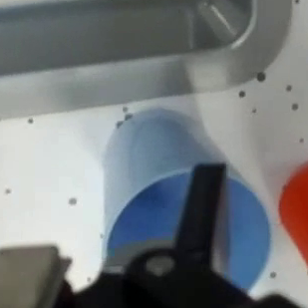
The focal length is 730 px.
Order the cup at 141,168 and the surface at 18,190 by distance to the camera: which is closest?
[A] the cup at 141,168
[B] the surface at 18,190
A
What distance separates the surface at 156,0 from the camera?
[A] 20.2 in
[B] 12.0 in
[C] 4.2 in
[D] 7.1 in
B
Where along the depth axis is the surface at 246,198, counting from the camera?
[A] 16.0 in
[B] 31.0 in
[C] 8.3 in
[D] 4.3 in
C
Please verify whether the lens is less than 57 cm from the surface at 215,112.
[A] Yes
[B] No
A
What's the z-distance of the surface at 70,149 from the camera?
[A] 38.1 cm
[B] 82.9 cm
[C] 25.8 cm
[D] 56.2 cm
C
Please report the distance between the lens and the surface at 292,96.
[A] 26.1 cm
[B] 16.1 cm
A
